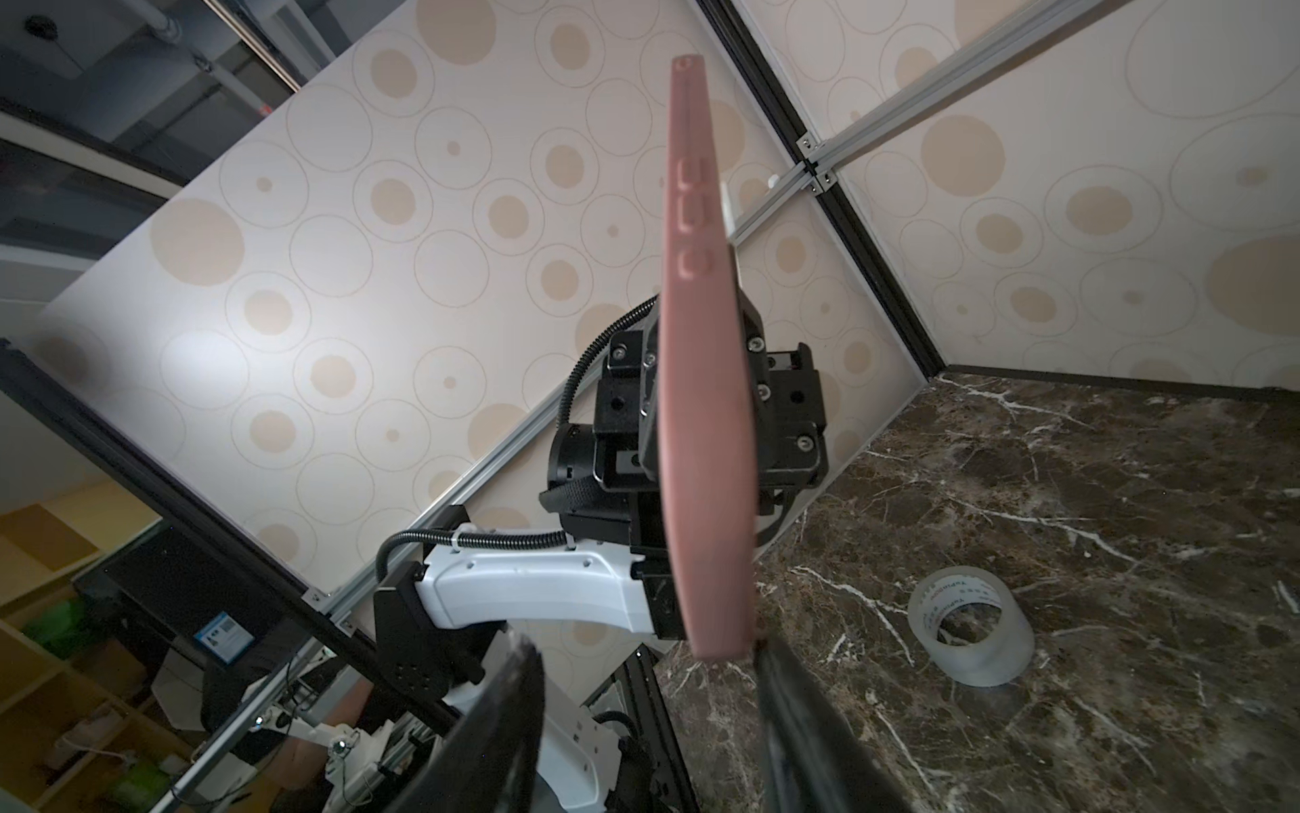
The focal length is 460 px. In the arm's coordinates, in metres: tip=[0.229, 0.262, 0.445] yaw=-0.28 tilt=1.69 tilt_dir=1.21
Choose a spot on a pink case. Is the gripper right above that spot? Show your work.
Pink case: at (706, 402)
Where the gripper would land: below the image
Gap right in the image ~ 0.043 m
Gap up in the image ~ -0.022 m (measured in the arm's xy plane; from this camera angle, the point appears above the landing spot)
Image right, in the arm's axes = (cos(yaw), sin(yaw)) = (cos(-0.28), sin(-0.28)) = (0.961, -0.276)
Image up, in the arm's axes = (-sin(yaw), cos(yaw)) = (0.276, 0.961)
Move = gap right * image right + gap up * image up = 0.043 * (0.961, -0.276) + (-0.022) * (0.276, 0.961) = (0.035, -0.033) m
Goal = tip + move = (0.229, 0.262) + (0.035, -0.033) = (0.264, 0.229) m
Distance to move = sqrt(0.035**2 + (-0.033)**2) = 0.048 m
Lined up (within 0.02 m)? 0.048 >= 0.02, so no
